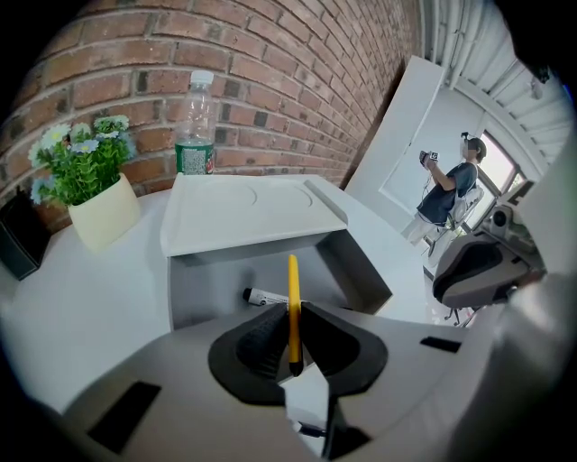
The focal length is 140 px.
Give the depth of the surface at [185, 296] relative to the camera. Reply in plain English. That's 0.119 m.
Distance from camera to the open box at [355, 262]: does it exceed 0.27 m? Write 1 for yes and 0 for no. 0
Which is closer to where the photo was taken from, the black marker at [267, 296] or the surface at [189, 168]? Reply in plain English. Looks like the black marker at [267, 296].
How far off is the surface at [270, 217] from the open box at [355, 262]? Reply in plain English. Straight line: 0.148 m.
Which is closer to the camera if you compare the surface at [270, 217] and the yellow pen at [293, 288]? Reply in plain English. The yellow pen at [293, 288] is closer.
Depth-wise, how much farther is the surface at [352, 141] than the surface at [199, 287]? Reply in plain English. 0.616 m.
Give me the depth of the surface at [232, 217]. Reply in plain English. I'd estimate 0.143 m.
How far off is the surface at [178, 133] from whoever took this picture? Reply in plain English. The depth is 0.142 m.
